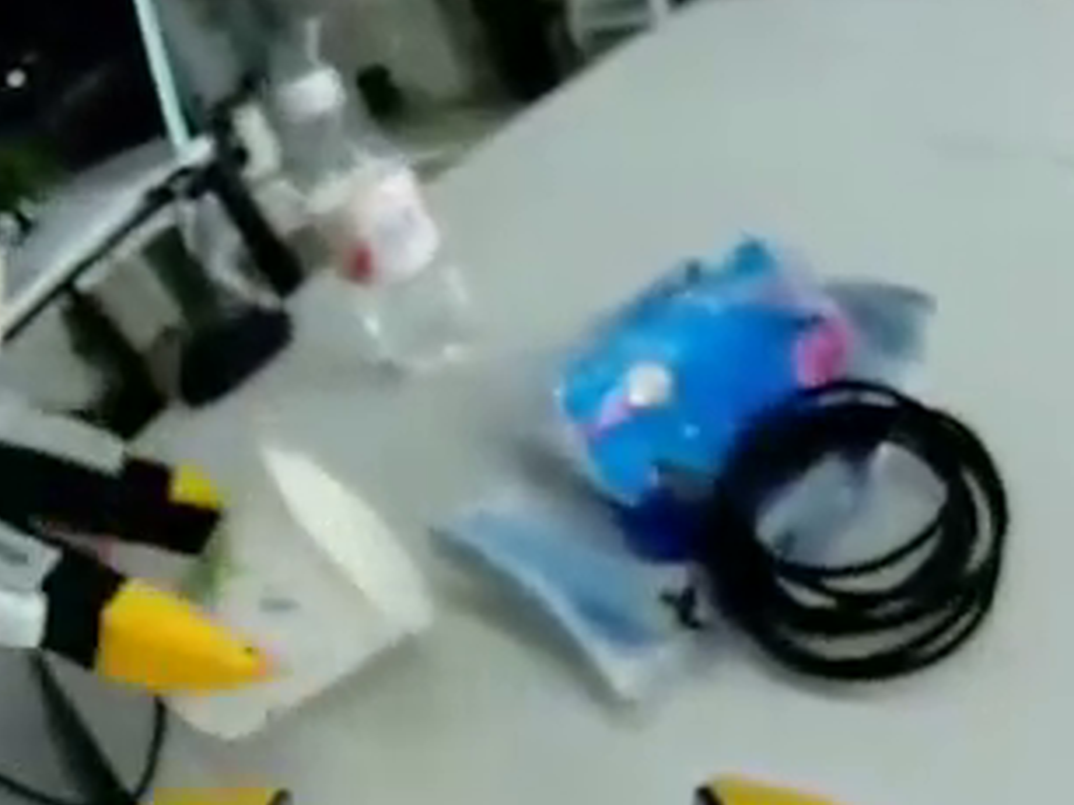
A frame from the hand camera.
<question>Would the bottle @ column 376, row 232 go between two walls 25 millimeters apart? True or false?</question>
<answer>False.</answer>
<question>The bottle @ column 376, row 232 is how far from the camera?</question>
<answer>36.2 centimeters.</answer>
